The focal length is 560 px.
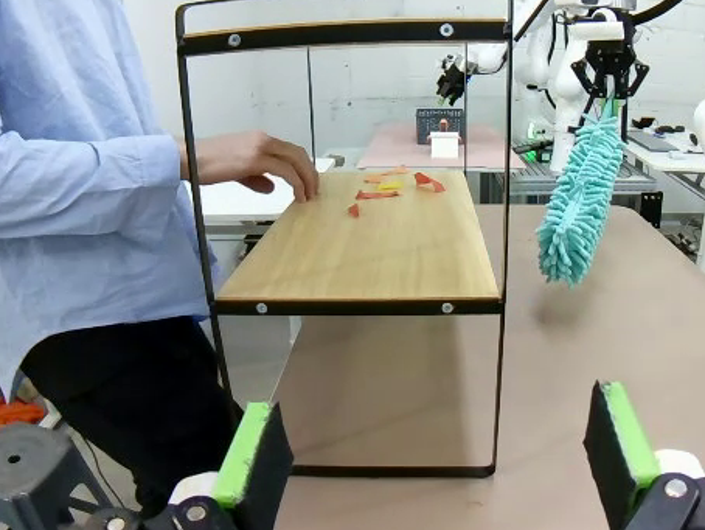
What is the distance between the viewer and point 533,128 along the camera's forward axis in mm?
2565

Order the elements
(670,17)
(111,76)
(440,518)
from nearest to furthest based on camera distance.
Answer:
(440,518)
(111,76)
(670,17)

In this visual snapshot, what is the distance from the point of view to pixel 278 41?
318 mm

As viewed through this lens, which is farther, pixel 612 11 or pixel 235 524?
pixel 612 11

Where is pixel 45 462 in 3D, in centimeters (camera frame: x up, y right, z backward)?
(-43.5, -67.5, -105.7)

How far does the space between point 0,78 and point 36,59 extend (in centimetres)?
4.2

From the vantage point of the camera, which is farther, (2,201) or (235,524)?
(2,201)

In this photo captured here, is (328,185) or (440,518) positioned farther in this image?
(328,185)

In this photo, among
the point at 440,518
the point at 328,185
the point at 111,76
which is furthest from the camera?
the point at 328,185

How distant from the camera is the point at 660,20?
10.102 ft

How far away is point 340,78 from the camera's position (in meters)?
3.491

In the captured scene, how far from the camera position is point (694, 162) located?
194.7cm

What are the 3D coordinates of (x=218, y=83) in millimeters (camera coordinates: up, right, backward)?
(939, -712, -2782)

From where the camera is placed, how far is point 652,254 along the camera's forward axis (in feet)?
2.778

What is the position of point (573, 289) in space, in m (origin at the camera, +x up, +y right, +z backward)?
(-0.037, 0.308, -0.745)

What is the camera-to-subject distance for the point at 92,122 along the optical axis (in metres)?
0.529

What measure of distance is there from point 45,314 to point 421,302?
394 millimetres

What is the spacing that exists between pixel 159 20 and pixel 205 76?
21.89 inches

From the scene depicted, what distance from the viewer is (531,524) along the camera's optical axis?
37.4 centimetres

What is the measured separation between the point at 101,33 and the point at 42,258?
271 mm

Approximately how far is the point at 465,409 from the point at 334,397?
0.128 metres

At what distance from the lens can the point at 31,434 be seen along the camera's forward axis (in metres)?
1.159

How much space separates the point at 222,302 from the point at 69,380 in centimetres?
32.6
